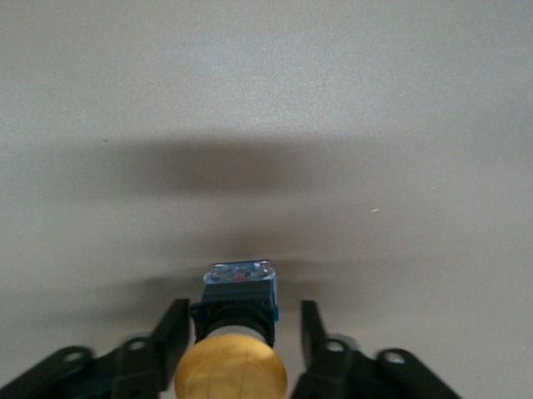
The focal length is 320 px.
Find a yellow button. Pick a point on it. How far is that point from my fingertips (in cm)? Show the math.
Where the fingertips would meet: pixel (247, 317), depth ≈ 16.4 cm
Yellow button: pixel (233, 352), depth ≈ 10.6 cm
Forward = object depth - fingertip depth = 10.6 - 16.4 = -5.8 cm
Right of the fingertips ≈ -0.1 cm
Down from the fingertips ≈ -0.9 cm
Straight-line distance = √(forward² + right² + down²) = √((-5.8)² + (-0.1)² + (-0.9)²) = 5.9 cm
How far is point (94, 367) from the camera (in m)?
0.109
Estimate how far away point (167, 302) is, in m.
0.182
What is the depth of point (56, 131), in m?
0.162
